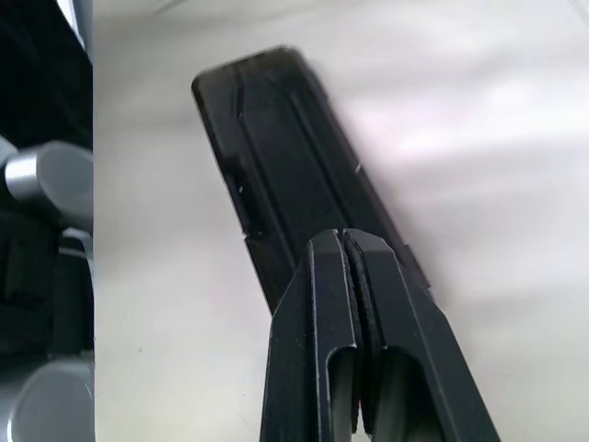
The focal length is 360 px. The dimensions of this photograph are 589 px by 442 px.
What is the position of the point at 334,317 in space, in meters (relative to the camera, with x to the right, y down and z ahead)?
(0.008, 0.016, 0.061)

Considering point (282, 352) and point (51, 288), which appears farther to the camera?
point (51, 288)

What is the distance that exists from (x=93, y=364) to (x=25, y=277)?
0.190 meters

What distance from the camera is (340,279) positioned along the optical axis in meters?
0.068

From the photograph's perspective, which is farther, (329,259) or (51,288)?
(51,288)

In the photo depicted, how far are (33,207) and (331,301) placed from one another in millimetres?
429

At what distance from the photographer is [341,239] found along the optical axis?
83 millimetres

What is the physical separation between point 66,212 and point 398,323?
17.33 inches

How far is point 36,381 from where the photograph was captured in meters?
0.308

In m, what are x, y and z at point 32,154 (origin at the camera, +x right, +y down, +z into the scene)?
(-0.280, -0.073, 0.391)

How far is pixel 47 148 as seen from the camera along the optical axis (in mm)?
400

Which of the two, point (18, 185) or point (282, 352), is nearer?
point (282, 352)

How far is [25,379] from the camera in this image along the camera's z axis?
0.304m

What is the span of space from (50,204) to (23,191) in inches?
1.10

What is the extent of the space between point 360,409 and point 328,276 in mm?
24

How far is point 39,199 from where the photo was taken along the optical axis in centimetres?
38.5

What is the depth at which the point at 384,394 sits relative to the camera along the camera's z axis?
0.060 m

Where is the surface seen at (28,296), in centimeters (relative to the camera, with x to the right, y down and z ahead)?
(-24.1, 7.0, 33.3)

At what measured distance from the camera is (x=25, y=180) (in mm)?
382

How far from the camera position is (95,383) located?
196 millimetres
